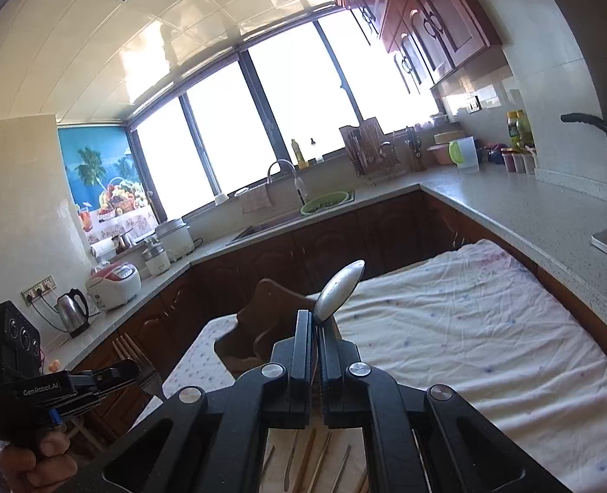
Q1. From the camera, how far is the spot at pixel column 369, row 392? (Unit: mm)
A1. 65

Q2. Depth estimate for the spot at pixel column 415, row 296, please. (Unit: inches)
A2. 18.4

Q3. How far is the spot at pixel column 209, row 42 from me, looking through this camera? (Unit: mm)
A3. 1517

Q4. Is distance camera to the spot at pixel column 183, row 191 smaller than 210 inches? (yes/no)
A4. Yes

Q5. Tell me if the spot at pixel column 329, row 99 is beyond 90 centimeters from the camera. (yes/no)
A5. Yes

